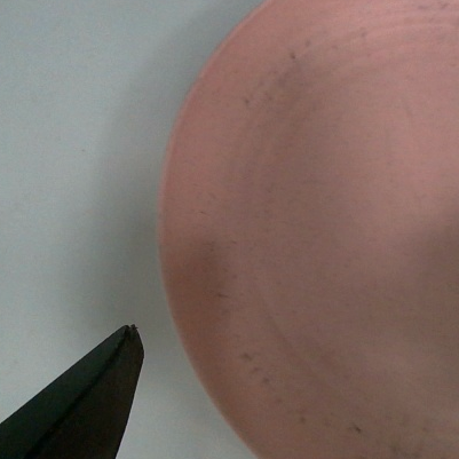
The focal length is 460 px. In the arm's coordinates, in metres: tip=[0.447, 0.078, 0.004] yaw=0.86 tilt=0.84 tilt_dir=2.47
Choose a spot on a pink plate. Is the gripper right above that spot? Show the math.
Pink plate: pixel (404, 175)
Where the gripper would land: (302, 352)
Gap right in the image ≈ 0.042 m
Gap up in the image ≈ 0.072 m
Image right, in the arm's axes = (cos(yaw), sin(yaw)) = (cos(0.86), sin(0.86)) = (0.652, 0.758)
Image up, in the arm's axes = (-sin(yaw), cos(yaw)) = (-0.758, 0.652)
Move = gap right × image right + gap up × image up = 0.042 × (0.652, 0.758) + 0.072 × (-0.758, 0.652) = (-0.027, 0.079) m
Goal = tip + move = (0.447, 0.078) + (-0.027, 0.079) = (0.420, 0.157) m
Length of the move = √((-0.027)² + 0.079²) = 0.083 m
Lined up (within 0.02 m)? 0.083 ≥ 0.02, so no
